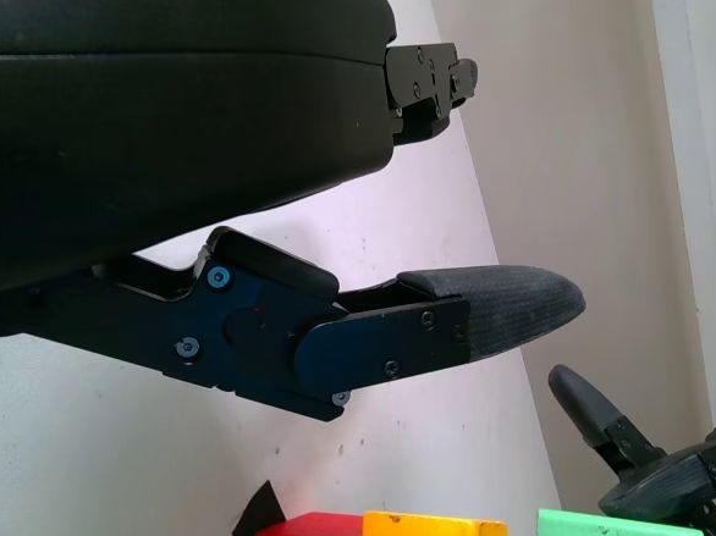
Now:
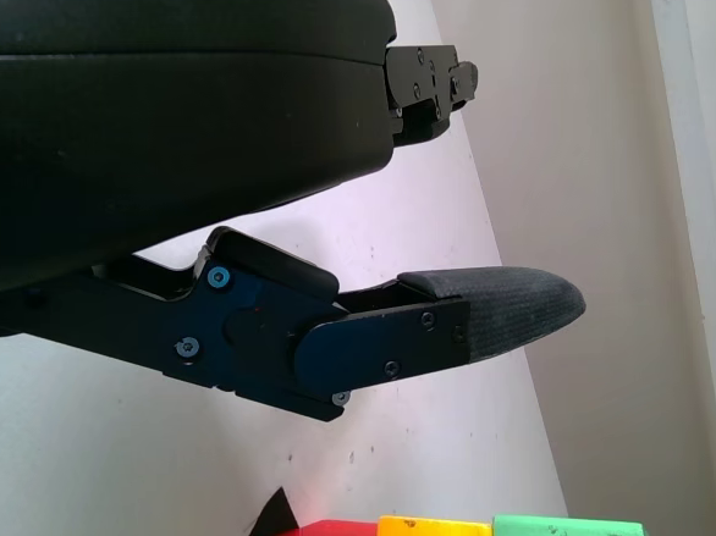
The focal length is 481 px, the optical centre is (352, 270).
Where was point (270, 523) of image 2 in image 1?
[257, 516]
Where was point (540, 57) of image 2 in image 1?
[538, 48]
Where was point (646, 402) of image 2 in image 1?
[640, 395]
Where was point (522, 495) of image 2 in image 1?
[514, 487]
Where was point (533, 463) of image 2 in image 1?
[526, 455]
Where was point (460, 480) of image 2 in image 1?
[451, 473]
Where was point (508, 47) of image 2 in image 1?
[506, 37]
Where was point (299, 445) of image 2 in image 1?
[288, 438]
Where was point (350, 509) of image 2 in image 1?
[338, 502]
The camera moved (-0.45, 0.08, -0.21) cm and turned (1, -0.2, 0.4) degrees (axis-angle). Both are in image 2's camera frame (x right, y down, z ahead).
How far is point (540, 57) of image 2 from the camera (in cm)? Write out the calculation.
In image 1: (538, 48)
Lens distortion: small
Without the rotation = (538, 48) rotated by (-1, 0.2, -0.4) degrees = (537, 57)
Shift in x = 537 − 540 = -3 px, too small to triangulate
Depth ≈ 46.4 cm
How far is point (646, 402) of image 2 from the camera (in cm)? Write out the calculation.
In image 1: (640, 395)
Lens distortion: small
Without the rotation = (640, 395) rotated by (-1, 0.2, -0.4) degrees = (645, 402)
Shift in x = 645 − 646 = -1 px, too small to triangulate
Depth ≈ 56.3 cm
